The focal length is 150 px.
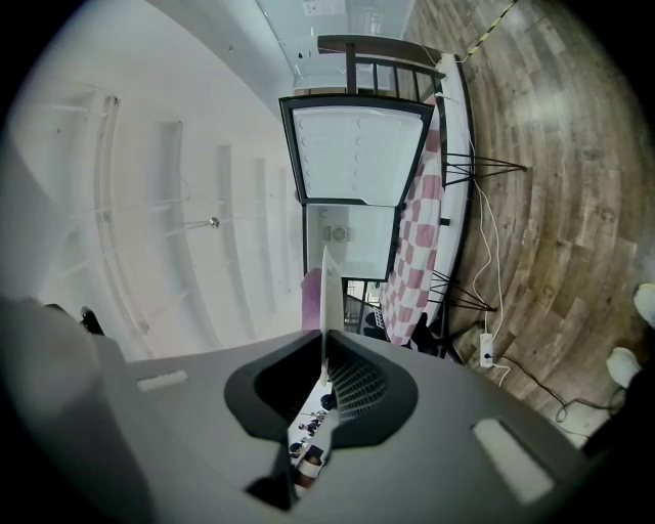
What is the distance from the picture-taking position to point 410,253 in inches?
24.40

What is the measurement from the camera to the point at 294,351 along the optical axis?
0.255ft

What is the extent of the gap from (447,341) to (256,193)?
14.739ft

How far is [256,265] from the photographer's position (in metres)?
3.77

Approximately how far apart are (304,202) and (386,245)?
19.27 inches

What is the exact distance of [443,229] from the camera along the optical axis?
4.201 ft

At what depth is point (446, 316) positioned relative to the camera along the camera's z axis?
1.14 metres

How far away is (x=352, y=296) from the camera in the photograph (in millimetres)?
1267

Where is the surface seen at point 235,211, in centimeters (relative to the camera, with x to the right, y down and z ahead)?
(-229.6, -117.1, 344.2)

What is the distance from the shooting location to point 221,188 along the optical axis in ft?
9.56

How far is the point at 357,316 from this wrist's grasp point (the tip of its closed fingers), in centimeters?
133.7

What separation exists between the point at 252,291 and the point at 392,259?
12.412ft

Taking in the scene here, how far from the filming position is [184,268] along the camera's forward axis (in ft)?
7.01

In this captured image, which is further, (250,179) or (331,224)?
(250,179)

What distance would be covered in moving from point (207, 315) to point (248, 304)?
1.09 meters

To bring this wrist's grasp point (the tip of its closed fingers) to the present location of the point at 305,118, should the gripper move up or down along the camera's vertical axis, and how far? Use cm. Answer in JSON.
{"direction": "up", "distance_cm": 50.0}

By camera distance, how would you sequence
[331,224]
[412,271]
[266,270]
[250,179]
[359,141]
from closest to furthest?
[359,141] < [412,271] < [331,224] < [250,179] < [266,270]

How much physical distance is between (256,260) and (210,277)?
1.24 meters

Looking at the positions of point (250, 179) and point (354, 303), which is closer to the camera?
point (354, 303)

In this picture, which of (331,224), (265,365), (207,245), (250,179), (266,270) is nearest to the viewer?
(265,365)

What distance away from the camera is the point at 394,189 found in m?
0.57

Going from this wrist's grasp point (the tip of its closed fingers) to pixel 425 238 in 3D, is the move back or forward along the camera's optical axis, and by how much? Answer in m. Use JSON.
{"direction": "forward", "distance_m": 0.432}

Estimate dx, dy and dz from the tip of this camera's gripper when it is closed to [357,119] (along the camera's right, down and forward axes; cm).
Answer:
(9.9, -48.8, 27.6)

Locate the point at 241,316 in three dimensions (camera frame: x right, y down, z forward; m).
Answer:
(-2.203, 1.481, 3.484)

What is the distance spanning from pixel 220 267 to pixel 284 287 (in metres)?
1.75

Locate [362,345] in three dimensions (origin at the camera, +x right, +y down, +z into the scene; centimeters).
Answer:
(2.1, 5.3, 8.5)

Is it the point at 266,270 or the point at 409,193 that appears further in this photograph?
the point at 266,270
